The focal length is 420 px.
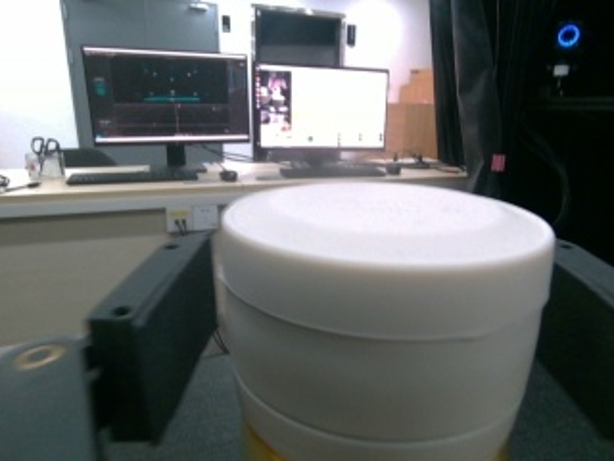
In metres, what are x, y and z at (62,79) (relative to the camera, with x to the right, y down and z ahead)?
(-1.740, -1.073, 3.013)

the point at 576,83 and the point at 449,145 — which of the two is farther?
the point at 449,145

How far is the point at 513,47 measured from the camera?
1.30 meters

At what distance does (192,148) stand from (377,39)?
2.34 m

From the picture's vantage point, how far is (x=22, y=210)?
1.24 m

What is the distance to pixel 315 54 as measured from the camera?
3.28 metres

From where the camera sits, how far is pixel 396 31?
11.425 feet

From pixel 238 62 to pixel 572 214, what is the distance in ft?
4.52

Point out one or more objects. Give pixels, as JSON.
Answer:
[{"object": "jar", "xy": [384, 317]}]

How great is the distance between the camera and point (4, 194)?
4.086 ft

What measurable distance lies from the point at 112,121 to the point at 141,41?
1.71m

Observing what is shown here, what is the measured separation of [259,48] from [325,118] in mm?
1677

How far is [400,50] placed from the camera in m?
3.53

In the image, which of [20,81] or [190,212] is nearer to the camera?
[190,212]

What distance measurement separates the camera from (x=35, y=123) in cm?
304.4

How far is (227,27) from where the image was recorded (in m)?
3.13

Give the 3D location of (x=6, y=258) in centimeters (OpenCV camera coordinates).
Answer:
(-89.7, 8.3, 126.8)

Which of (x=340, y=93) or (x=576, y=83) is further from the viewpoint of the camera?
(x=340, y=93)
